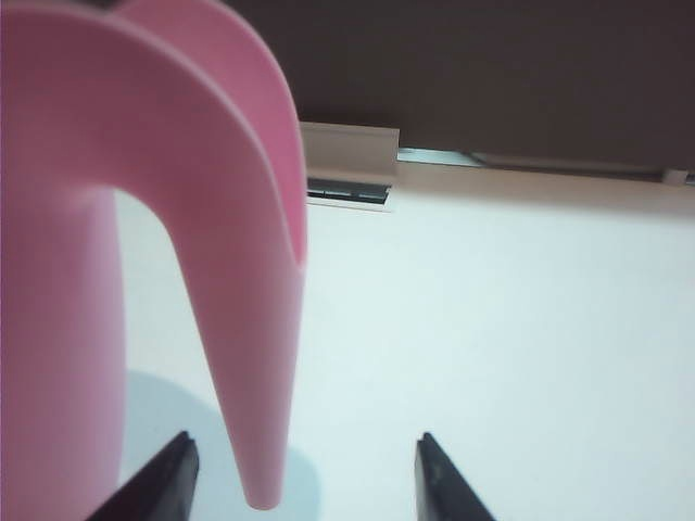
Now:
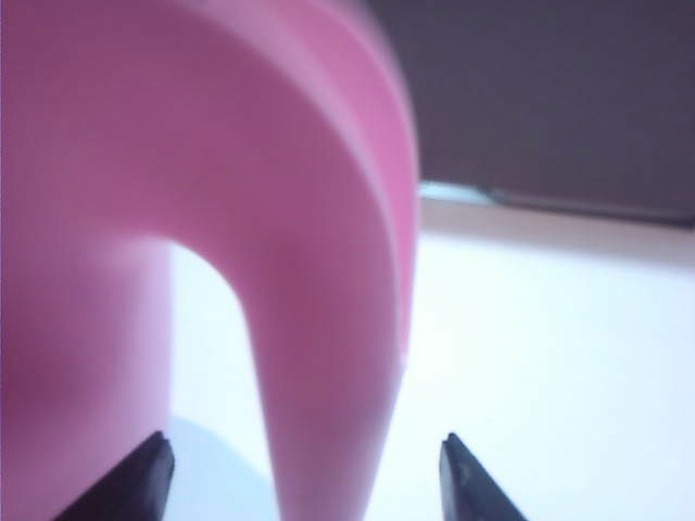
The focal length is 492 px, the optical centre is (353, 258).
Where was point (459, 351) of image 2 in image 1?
[448, 295]
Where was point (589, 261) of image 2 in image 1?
[564, 213]
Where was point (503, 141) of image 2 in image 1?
[482, 104]
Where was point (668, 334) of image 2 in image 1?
[634, 273]
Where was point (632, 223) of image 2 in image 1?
[605, 177]
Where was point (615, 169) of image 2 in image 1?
[587, 127]
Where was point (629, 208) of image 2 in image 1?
[602, 163]
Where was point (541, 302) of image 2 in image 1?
[520, 250]
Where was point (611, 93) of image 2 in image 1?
[582, 54]
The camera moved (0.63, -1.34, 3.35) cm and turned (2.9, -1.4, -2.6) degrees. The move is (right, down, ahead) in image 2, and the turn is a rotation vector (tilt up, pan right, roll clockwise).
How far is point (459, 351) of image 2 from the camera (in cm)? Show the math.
Same point in image 1: (448, 295)
Lens distortion: small
With the camera's turn undone = (448, 295) rotated by (-2.9, 1.4, 2.6) degrees = (459, 325)
Disparity in y = 325 - 351 = -26 px
Pixels from centre = 325 - 258 = 67 px
Depth = (focal length × move down - pixels from centre × move ahead) / disparity = (492 × (-1.34) - 67 × 3.35) / (-26) = (-659.28 - 224.45) / (-26) = -883.73 / (-26) = 34.0 cm
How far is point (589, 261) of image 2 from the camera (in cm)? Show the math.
Same point in image 1: (564, 213)
Lens distortion: small
With the camera's turn undone = (564, 213) rotated by (-2.9, 1.4, 2.6) degrees = (579, 248)
Disparity in y = 248 - 261 = -13 px
Pixels from centre = 248 - 258 = -10 px
Depth = (focal length × move down - pixels from centre × move ahead) / disparity = (492 × (-1.34) - (-10) × 3.35) / (-13) = (-659.28 - (-33.5)) / (-13) = -625.78 / (-13) = 48.1 cm
